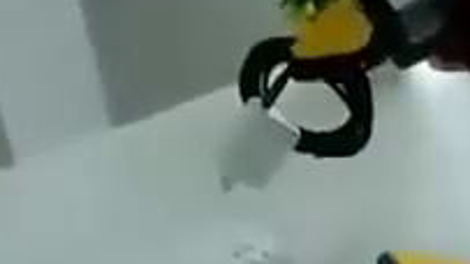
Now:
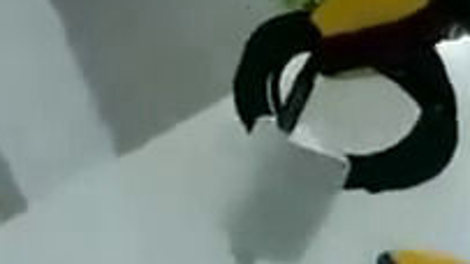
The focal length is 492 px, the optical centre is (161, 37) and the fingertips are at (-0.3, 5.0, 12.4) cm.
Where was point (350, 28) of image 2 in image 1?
[311, 55]
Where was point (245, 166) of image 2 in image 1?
[236, 123]
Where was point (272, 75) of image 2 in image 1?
[263, 73]
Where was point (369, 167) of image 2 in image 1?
[315, 140]
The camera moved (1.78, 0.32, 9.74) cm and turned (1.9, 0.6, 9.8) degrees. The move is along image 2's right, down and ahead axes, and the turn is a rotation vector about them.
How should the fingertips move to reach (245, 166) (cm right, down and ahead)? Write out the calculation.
In image 1: (236, 123)
Lens distortion: small
Without the rotation = (236, 123) rotated by (-1.9, -0.6, -9.8) degrees = (246, 126)
Parallax in y = 126 - 166 = -40 px
Pixels from centre = 126 - 37 = 89 px
Depth = (focal length * move down - pixels from centre * move ahead) / parallax = (492 * 0.32 - 89 * 9.74) / (-40) = (157.44 - 866.86) / (-40) = -709.42 / (-40) = 17.7 cm
Right of the camera = (x - centre x) * depth / focal length = (245 - 161) * 17.7 / 492 = 3.0 cm
Down from the camera = (y - centre y) * depth / focal length = (166 - 37) * 17.7 / 492 = 4.6 cm
Offset = (right, down, depth) - fingertips = (3.0, 4.6, 17.7) - (-0.3, 5.0, 12.4) = (3.3, -0.4, 5.3) cm
Between the fingers? no
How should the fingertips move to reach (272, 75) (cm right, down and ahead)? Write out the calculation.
In image 1: (263, 73)
Lens distortion: small
Without the rotation = (263, 73) rotated by (-1.9, -0.6, -9.8) degrees = (264, 72)
Parallax in x = 264 - 272 = -8 px, too small to triangulate
Depth by eye ≈ 19.8 cm
Right of the camera = (x - centre x) * depth / focal length = (272 - 161) * 19.8 / 492 = 4.5 cm
Down from the camera = (y - centre y) * depth / focal length = (75 - 37) * 19.8 / 492 = 1.5 cm
Offset = (right, down, depth) - fingertips = (4.5, 1.5, 19.8) - (-0.3, 5.0, 12.4) = (4.8, -3.5, 7.4) cm
Between the fingers? no
